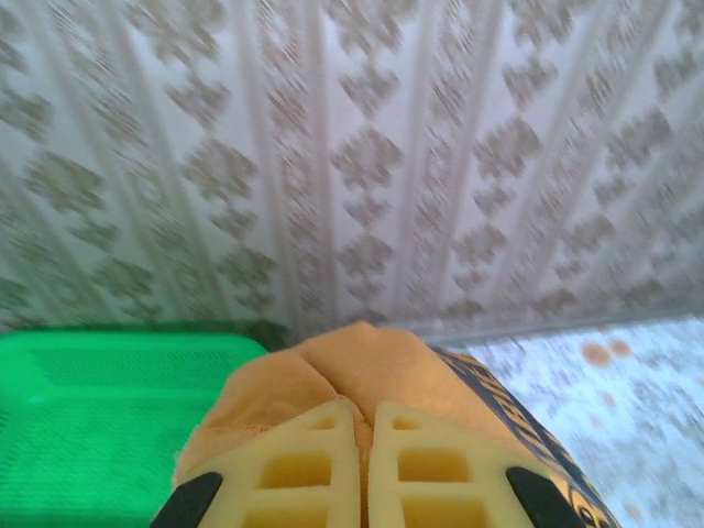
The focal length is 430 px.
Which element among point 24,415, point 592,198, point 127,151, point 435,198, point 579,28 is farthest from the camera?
point 24,415

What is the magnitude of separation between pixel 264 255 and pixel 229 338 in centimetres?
10.7

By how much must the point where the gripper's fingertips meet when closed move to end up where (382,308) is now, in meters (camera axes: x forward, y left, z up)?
(0.500, -0.035, -0.026)

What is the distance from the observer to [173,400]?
550mm

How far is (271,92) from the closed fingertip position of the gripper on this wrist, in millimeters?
323

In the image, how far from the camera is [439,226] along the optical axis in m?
0.49

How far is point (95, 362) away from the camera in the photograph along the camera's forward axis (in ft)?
1.71

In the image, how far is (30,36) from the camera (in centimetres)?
30.3

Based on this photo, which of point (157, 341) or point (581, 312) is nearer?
point (157, 341)

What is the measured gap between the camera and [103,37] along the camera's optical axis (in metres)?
0.31

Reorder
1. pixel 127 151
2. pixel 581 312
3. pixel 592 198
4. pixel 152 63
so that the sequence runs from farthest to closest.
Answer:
pixel 581 312
pixel 592 198
pixel 127 151
pixel 152 63

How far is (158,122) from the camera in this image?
0.36 metres

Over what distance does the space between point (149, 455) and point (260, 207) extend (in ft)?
1.08

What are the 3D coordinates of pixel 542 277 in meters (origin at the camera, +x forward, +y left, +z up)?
(0.589, -0.258, -0.018)

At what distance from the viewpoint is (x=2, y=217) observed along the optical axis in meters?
0.41

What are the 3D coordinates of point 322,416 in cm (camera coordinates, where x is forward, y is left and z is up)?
(8.3, 0.6, -2.9)

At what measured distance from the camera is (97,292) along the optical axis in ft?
1.64

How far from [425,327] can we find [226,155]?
384 millimetres

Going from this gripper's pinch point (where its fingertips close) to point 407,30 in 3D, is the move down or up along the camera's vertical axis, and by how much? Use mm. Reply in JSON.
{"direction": "up", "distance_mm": 217}

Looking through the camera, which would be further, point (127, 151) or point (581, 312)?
point (581, 312)

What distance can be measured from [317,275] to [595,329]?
426mm

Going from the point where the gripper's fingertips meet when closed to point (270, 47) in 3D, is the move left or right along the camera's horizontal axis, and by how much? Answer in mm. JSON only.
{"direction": "left", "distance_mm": 68}

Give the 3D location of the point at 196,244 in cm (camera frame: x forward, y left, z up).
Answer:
(46.7, 17.4, 2.2)

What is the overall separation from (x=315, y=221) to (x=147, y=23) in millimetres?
229

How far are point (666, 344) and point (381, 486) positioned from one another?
0.71 m

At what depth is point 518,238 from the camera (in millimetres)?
524

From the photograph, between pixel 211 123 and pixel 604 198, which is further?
pixel 604 198
